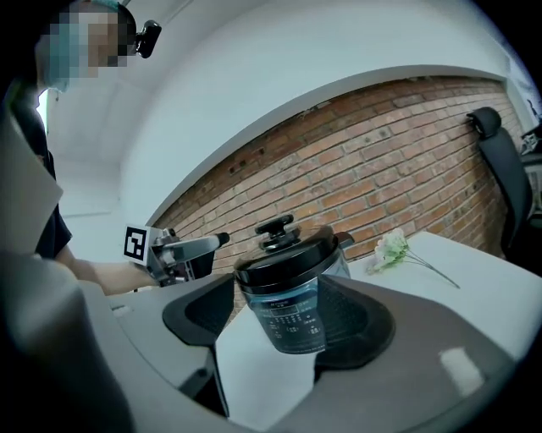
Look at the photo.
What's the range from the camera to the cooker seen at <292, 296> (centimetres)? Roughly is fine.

16 centimetres.

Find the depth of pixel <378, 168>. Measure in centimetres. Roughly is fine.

42 centimetres.

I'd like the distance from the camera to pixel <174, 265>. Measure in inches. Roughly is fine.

7 inches.

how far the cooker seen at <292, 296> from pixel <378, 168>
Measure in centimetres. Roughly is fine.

56 centimetres.

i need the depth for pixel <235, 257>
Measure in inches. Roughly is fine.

27 inches.

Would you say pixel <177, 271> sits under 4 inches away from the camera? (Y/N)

N.

